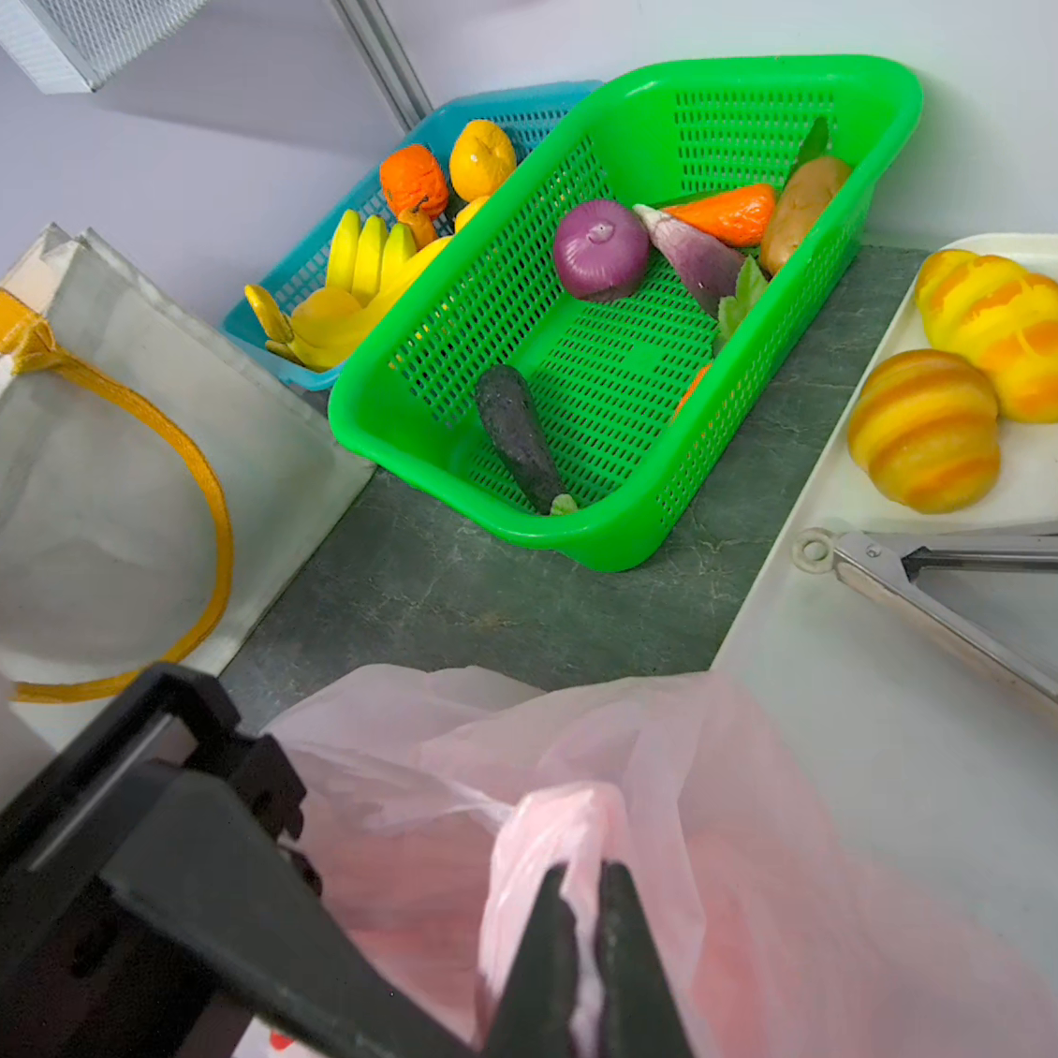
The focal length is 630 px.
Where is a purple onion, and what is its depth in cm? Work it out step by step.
Position in the image: (600, 240)
Endpoints: (553, 244), (649, 258)
Apparent size = √((649 - 553)² + (258 - 244)²) = 97 px
Physical size ≈ 7.4 cm
Distance = focal length · physical size / apparent size = 630 · 7.4 / 97 = 48.1 cm
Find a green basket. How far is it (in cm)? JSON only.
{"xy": [699, 126], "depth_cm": 48.7}
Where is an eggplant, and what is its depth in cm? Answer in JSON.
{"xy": [506, 404], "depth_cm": 43.9}
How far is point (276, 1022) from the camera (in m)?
0.107
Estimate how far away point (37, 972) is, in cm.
9.7
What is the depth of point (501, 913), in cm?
9.6
